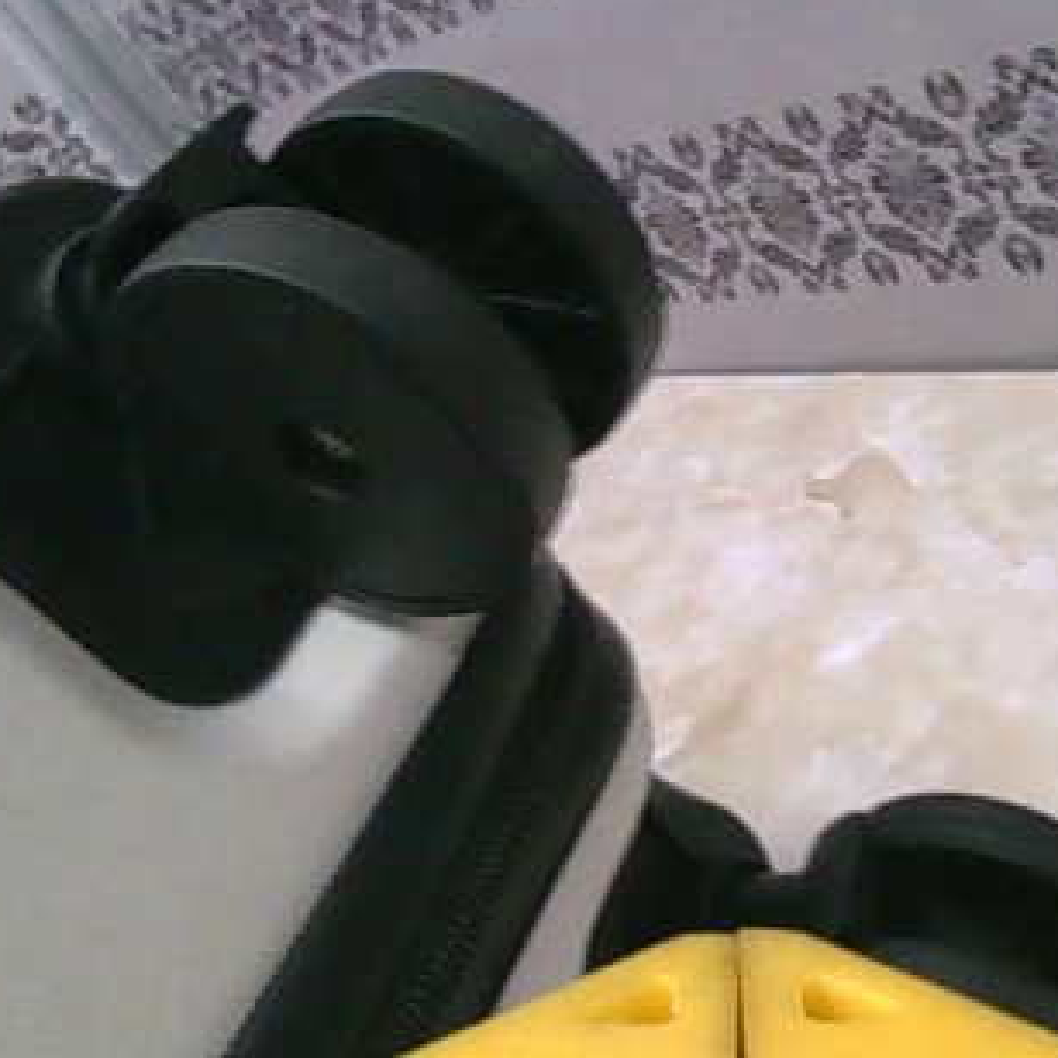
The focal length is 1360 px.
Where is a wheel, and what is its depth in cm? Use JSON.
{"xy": [429, 160], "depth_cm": 16.2}
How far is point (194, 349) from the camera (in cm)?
15.0
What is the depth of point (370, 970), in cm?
16.7
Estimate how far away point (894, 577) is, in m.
0.397
